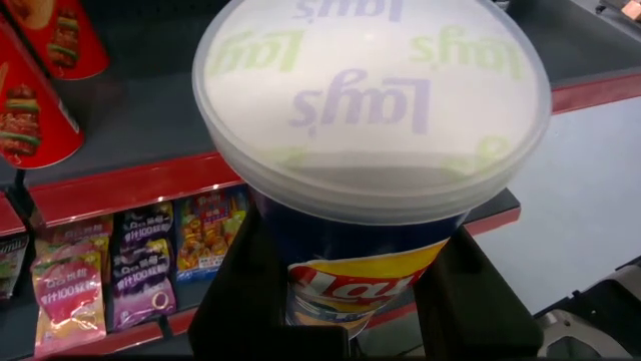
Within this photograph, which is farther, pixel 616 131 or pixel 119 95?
pixel 616 131

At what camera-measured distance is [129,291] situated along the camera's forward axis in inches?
24.45

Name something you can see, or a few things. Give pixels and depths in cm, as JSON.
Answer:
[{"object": "cloudy white plastic lid", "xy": [371, 100], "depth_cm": 5.7}]

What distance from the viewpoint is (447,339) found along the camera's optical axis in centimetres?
7.5

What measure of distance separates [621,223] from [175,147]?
6.186 ft

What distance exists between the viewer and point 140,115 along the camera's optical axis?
0.350 metres

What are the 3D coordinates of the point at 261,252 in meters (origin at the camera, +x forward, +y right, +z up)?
(0.082, -0.015, -0.016)

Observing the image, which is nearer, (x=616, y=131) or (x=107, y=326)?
(x=107, y=326)

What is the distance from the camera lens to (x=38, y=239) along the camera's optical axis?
68.1 centimetres

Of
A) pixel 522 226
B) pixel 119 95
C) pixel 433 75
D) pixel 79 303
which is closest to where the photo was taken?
pixel 433 75

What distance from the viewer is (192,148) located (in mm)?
322

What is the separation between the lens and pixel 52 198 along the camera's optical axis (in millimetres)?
293

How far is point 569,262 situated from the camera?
134.5 centimetres

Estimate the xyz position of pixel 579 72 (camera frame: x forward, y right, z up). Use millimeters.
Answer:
(464, 361, 163)

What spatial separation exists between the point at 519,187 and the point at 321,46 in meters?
1.734

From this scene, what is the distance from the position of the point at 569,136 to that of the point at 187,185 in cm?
204.0

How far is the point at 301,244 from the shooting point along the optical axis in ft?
0.220

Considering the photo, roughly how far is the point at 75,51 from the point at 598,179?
2.042 metres
